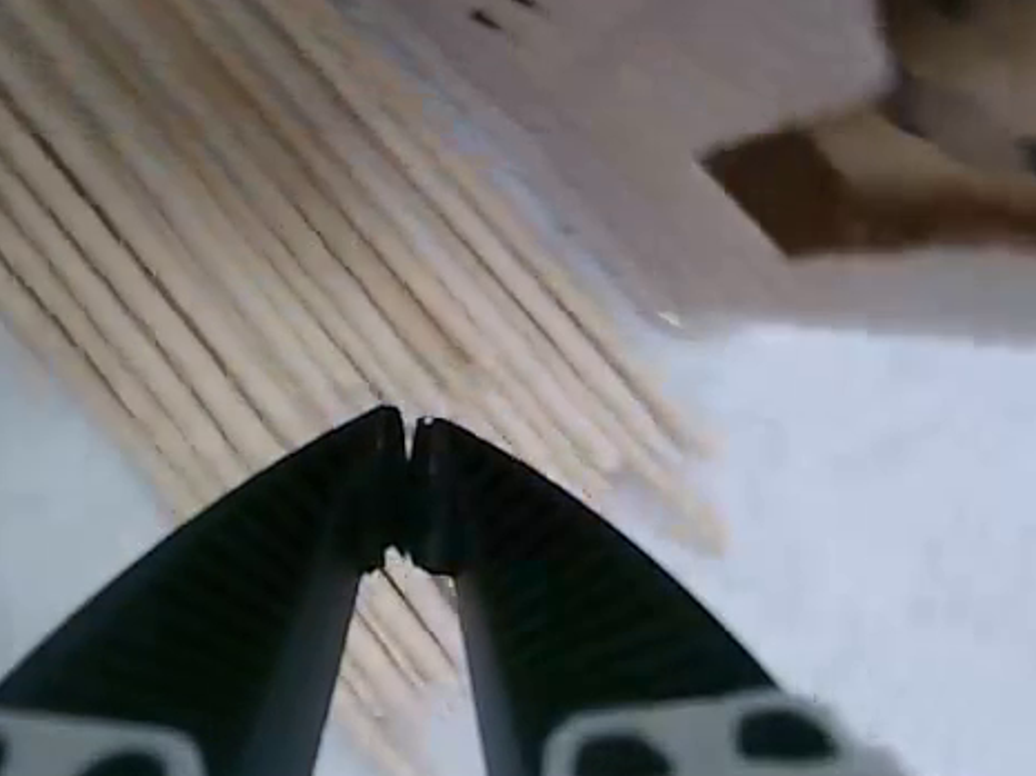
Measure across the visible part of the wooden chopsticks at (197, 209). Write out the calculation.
Actual size ≈ 8.3 cm
Edges: (43, 350), (372, 52)
Size in the image = √((372 − 43)² + (350 − 52)²) = 444 px
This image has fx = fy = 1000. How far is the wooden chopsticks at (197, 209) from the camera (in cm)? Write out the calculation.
Distance from the camera = focal length × actual size ÷ size in the image = 1000 × 8.3 ÷ 444 = 18.7 cm
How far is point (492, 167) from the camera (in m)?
0.20
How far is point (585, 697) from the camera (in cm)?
8.2
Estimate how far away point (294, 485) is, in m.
0.12
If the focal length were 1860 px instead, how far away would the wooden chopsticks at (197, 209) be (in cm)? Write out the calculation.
Distance from the camera = focal length × actual size ÷ size in the image = 1860 × 8.3 ÷ 444 = 34.8 cm
